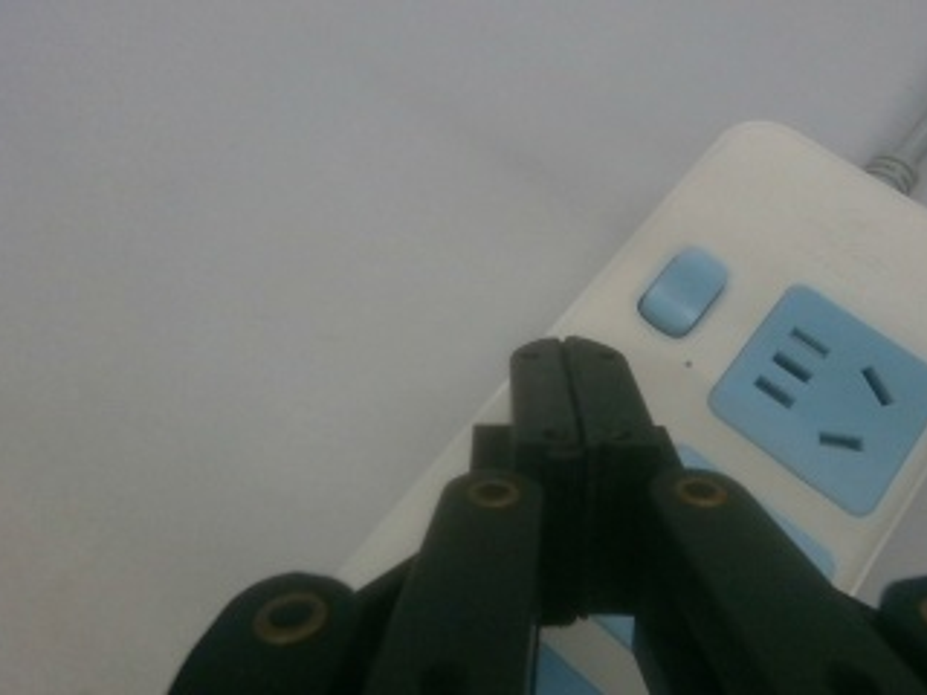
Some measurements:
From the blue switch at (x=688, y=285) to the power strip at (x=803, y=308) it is 1 inch.
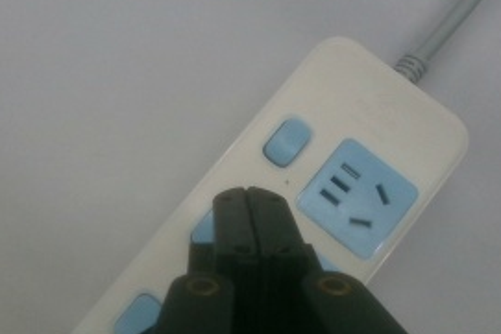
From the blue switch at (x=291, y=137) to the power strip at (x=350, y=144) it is 1 inch.
